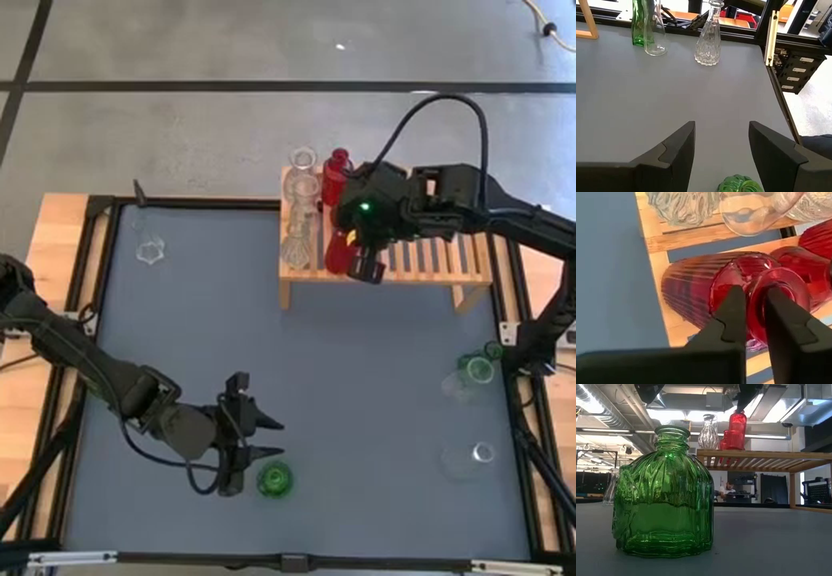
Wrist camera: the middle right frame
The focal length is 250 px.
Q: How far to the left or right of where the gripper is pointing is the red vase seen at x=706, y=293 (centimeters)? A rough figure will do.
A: 2cm left
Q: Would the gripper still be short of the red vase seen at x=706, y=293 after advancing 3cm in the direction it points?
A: no
